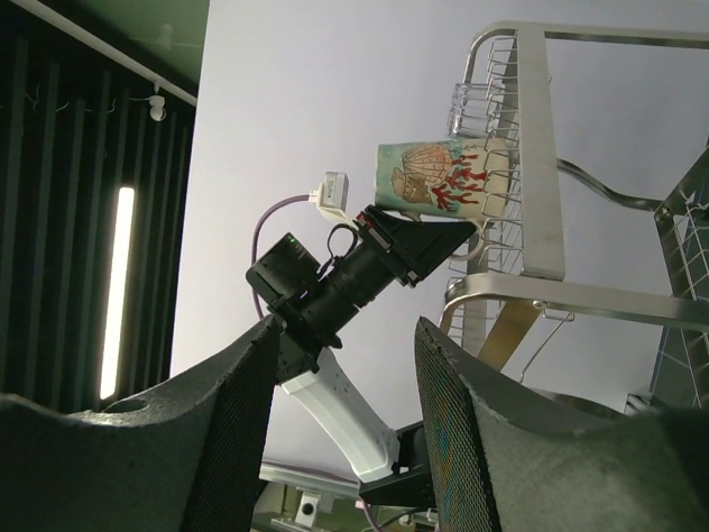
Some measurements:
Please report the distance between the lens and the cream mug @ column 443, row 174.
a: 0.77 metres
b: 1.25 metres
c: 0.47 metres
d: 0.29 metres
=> c
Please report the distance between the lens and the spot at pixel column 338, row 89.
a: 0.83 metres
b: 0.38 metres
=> a
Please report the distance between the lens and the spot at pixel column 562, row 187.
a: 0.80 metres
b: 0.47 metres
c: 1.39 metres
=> a
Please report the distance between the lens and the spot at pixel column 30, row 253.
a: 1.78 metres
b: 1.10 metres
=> a
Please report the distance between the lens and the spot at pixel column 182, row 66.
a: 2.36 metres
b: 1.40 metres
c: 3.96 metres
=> a
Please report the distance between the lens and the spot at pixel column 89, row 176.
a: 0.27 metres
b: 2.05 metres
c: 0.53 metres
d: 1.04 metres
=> b
